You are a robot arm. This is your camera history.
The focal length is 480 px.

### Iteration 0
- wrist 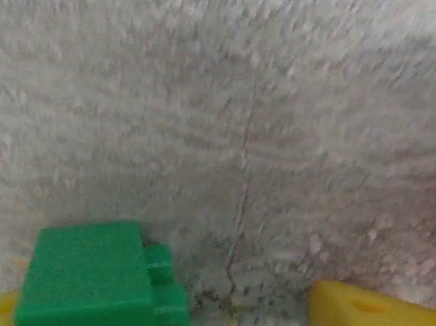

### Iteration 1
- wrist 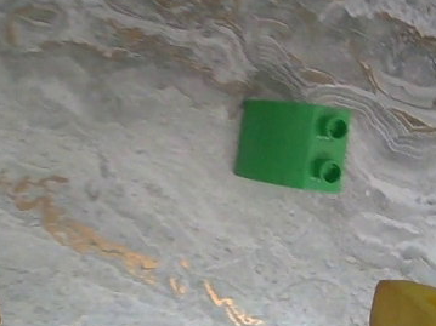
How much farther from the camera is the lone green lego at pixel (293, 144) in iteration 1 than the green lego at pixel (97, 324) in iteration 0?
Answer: 108 mm
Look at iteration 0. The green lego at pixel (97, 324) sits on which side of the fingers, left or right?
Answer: left
